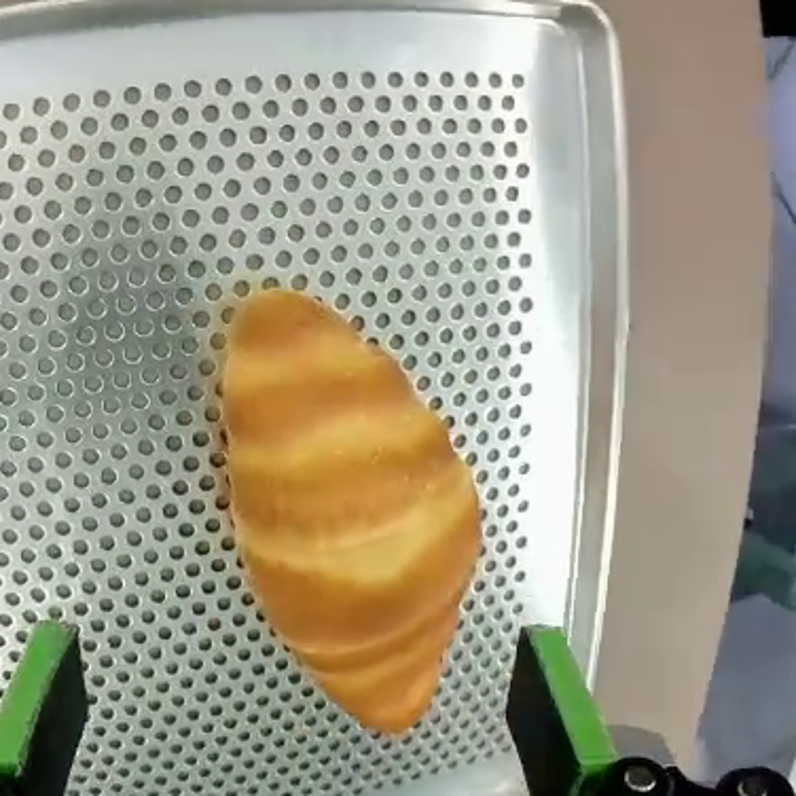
Q: teleop here, will the croissant at (344, 504) fit between the pads at 30 mm open?
A: no
Q: What's the range from the camera to the croissant at (344, 504)? Roughly is fine.
A: 186 mm
